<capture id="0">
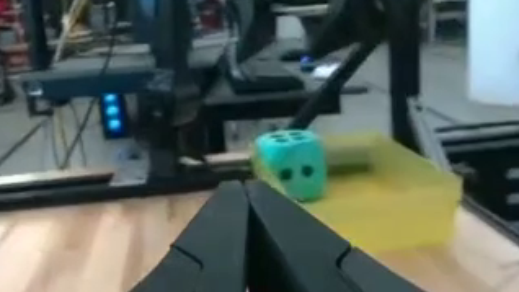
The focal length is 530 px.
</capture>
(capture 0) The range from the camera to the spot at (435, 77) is five thousand one hundred twenty-four millimetres.
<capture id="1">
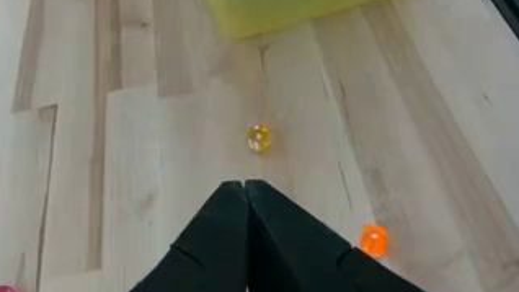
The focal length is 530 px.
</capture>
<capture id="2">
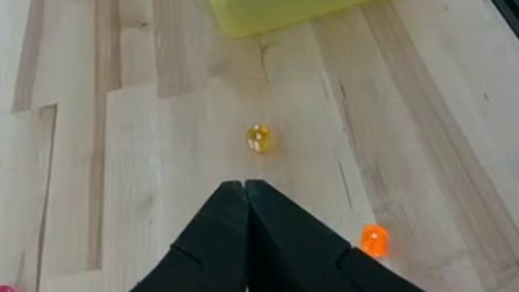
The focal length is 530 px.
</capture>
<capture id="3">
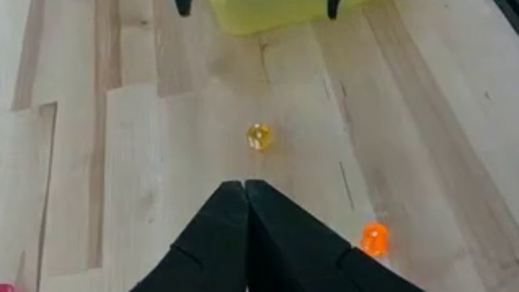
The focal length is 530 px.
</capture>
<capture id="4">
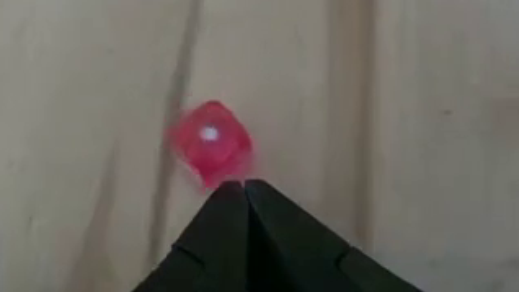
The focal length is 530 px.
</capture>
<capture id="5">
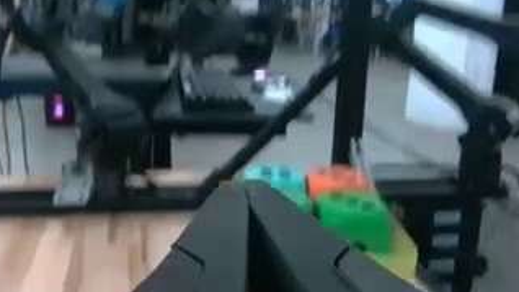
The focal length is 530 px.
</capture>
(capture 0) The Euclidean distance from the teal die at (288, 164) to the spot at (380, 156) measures one hundred forty-nine millimetres.
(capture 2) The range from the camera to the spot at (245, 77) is four hundred twenty-one millimetres.
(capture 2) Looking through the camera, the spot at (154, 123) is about four hundred six millimetres away.
